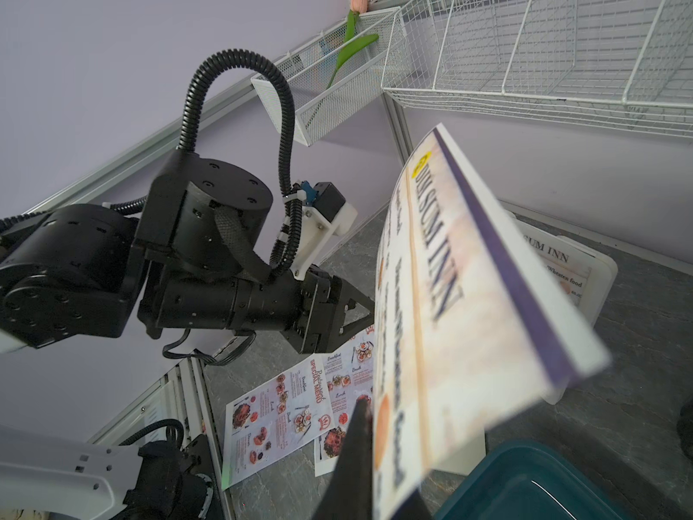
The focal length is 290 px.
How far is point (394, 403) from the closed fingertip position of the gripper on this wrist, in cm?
3.4

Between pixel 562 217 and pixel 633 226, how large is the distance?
10.9cm

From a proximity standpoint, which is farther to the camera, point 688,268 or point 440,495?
point 688,268

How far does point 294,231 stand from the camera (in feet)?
0.720

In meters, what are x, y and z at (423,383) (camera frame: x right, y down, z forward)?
(0.017, 0.025, 0.062)

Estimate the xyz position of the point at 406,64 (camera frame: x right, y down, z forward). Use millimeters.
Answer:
(113, -340, 528)

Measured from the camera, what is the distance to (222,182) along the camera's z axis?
0.187 meters

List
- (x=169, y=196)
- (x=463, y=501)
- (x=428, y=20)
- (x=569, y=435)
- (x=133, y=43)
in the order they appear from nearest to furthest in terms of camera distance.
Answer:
(x=169, y=196) < (x=463, y=501) < (x=569, y=435) < (x=133, y=43) < (x=428, y=20)

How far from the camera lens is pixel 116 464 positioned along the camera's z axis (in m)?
0.378

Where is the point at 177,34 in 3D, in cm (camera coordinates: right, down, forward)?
(-27.1, -33.8, 48.3)

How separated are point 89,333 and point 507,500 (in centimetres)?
42.5

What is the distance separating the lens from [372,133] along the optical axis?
734 millimetres

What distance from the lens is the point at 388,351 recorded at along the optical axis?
0.079 meters

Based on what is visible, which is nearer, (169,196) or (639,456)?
(169,196)

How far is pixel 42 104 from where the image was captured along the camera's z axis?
0.446 meters

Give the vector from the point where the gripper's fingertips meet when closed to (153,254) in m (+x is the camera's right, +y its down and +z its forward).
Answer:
(-0.120, -0.052, 0.083)

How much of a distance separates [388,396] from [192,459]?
616 millimetres

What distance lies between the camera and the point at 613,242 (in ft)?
1.517

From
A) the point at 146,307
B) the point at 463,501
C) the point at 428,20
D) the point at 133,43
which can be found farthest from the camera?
the point at 428,20

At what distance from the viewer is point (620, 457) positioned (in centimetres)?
31.2

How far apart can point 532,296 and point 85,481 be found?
0.487 metres

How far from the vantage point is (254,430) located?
0.534m

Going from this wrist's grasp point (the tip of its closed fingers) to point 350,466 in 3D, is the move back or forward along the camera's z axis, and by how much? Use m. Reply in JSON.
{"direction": "back", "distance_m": 0.026}

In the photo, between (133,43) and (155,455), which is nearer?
(155,455)

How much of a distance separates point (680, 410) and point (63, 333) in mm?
577

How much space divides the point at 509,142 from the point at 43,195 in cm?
78.8

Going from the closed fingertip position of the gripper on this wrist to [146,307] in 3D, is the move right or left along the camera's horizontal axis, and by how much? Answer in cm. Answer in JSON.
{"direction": "left", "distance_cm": 13.4}
